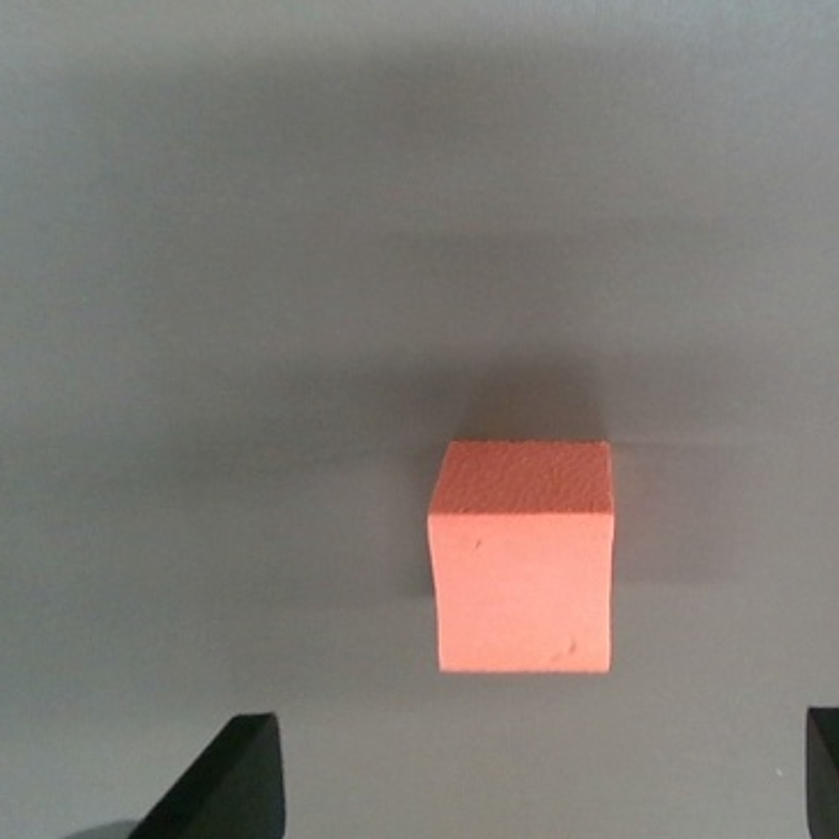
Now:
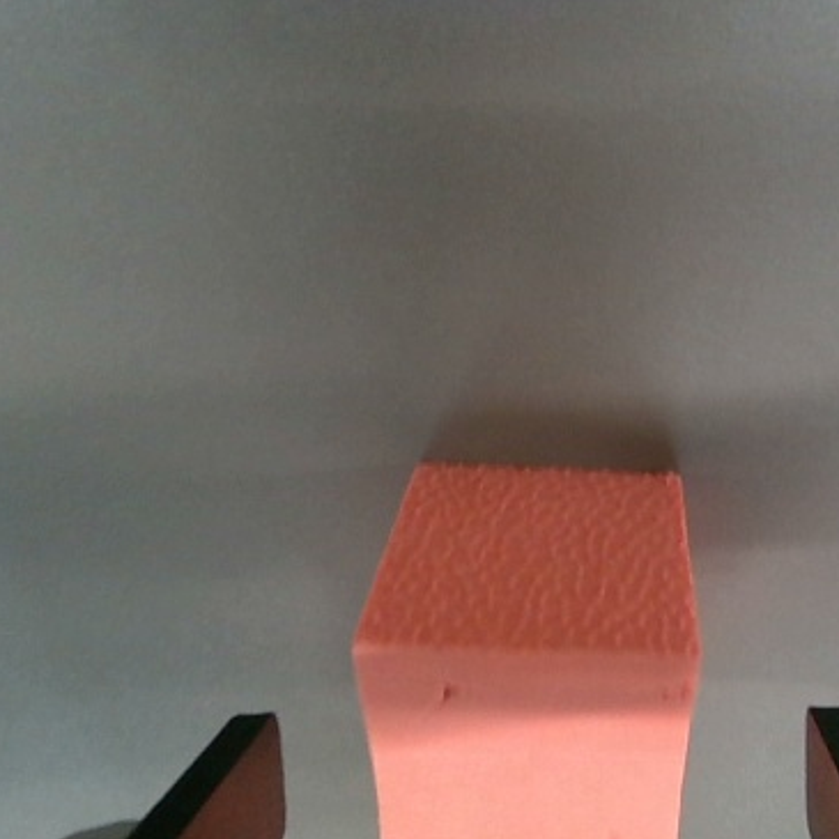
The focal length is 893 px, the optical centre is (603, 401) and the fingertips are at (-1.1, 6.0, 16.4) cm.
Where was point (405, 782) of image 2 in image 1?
[454, 603]
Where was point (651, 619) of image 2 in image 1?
[588, 500]
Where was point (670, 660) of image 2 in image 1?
[597, 518]
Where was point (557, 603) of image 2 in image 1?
[537, 497]
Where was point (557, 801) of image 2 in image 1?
[540, 612]
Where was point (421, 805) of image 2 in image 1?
[463, 619]
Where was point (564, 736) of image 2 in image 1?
[543, 567]
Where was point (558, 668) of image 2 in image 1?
[539, 526]
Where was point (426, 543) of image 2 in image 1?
[461, 474]
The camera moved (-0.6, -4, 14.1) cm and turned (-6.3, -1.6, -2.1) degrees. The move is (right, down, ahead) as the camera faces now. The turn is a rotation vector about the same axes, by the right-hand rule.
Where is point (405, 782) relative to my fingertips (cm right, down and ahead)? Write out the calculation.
In image 1: (454, 603)
Lens distortion: small
With the camera's turn undone = (454, 603) rotated by (6.3, 1.6, 2.1) degrees = (477, 496)
Shift in y = 496 - 782 = -286 px
Pixels from centre = 496 - 401 = 95 px
Depth = (focal length · move down - pixels from centre · move ahead) / shift = (893 · (-4) - 95 · 14.1) / (-286) = (-3572 - 1339.5) / (-286) = -4911.5 / (-286) = 17.2 cm
Right of the camera = (x - centre x) · depth / focal length = (405 - 603) · 17.2 / 893 = -3.8 cm
Down from the camera = (y - centre y) · depth / focal length = (782 - 401) · 17.2 / 893 = 7.3 cm
Offset = (right, down, depth) - fingertips = (-3.8, 7.3, 17.2) - (-1.1, 6.0, 16.4) = (-2.7, 1.3, 0.8) cm
Between the fingers? maybe
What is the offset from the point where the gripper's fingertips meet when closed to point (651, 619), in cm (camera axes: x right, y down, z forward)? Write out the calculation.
In image 1: (588, 500)
Lens distortion: small
With the camera's turn undone = (588, 500) rotated by (6.3, 1.6, 2.1) degrees = (611, 401)
Shift in y = 401 - 619 = -218 px
Pixels from centre = 401 - 401 = 0 px
Depth = (focal length · move down - pixels from centre · move ahead) / shift = (893 · (-4) - 0 · 14.1) / (-218) = (-3572 - 0) / (-218) = -3572 / (-218) = 16.4 cm
Right of the camera = (x - centre x) · depth / focal length = (651 - 603) · 16.4 / 893 = 0.9 cm
Down from the camera = (y - centre y) · depth / focal length = (619 - 401) · 16.4 / 893 = 4.0 cm
Offset = (right, down, depth) - fingertips = (0.9, 4.0, 16.4) - (-1.1, 6.0, 16.4) = (2.0, -2.0, 0.0) cm
Between the fingers? no
